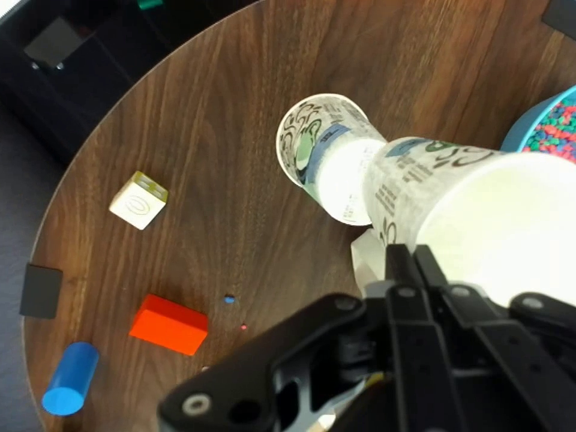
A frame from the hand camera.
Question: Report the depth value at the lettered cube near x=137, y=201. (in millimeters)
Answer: 346 millimeters.

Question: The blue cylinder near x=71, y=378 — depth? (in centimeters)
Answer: 36.8 centimeters.

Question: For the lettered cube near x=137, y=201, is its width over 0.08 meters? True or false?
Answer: False.

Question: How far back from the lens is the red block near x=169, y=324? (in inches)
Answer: 15.5 inches.

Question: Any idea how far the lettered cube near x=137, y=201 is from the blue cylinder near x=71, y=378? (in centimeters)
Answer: 16.3 centimeters.

